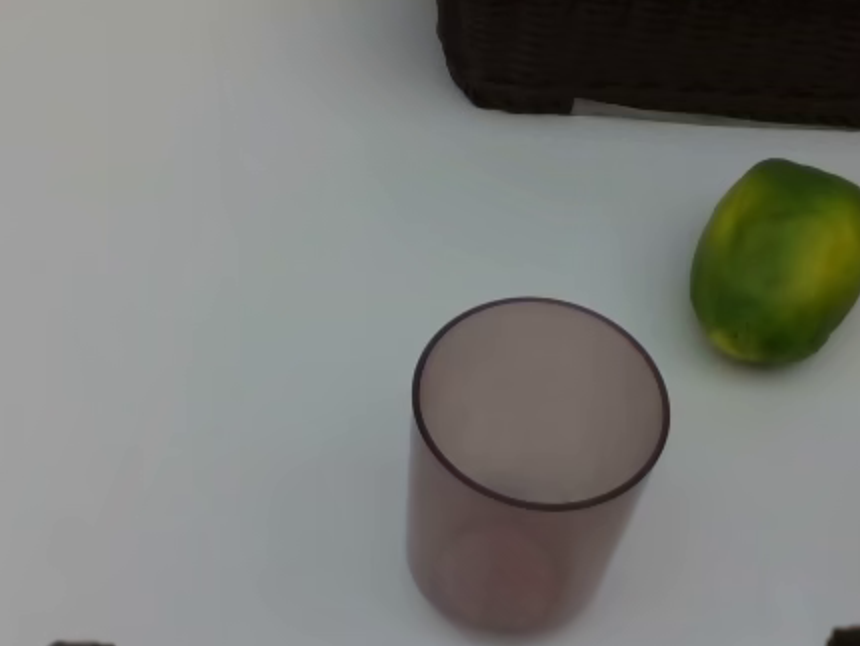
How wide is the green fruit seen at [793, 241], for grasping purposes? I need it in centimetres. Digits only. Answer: 5.9
